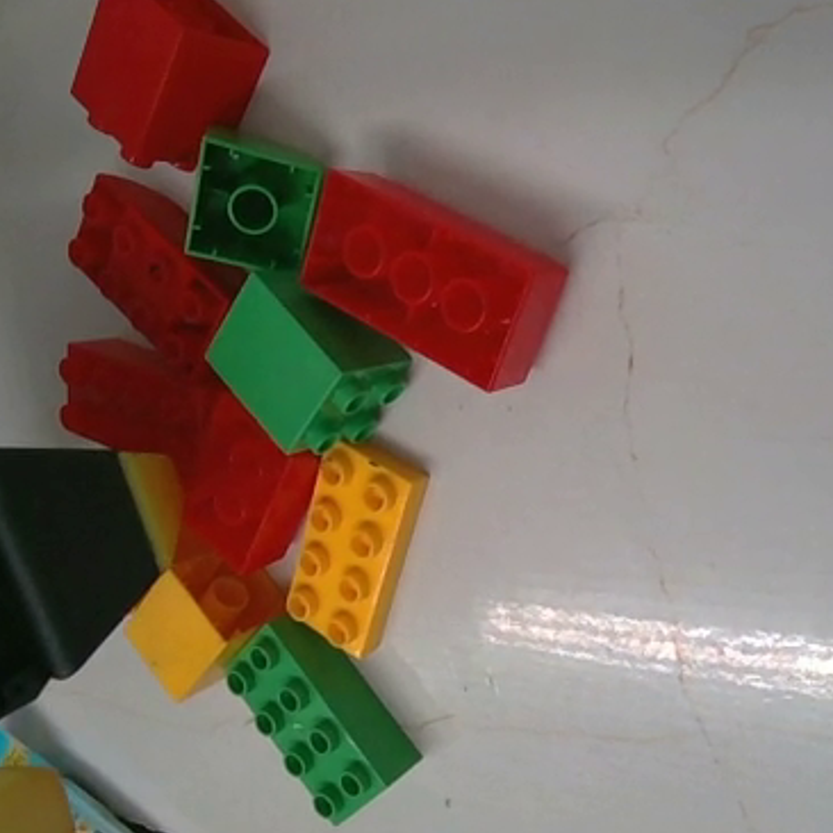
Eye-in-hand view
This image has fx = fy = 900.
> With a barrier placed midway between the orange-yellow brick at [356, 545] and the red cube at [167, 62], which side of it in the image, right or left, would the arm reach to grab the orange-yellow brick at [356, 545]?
right
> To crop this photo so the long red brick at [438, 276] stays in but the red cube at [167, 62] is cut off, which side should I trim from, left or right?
left
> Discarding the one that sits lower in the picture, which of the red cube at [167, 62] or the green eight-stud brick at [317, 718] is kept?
the red cube
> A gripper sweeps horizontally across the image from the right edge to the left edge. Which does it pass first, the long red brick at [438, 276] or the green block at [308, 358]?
the long red brick
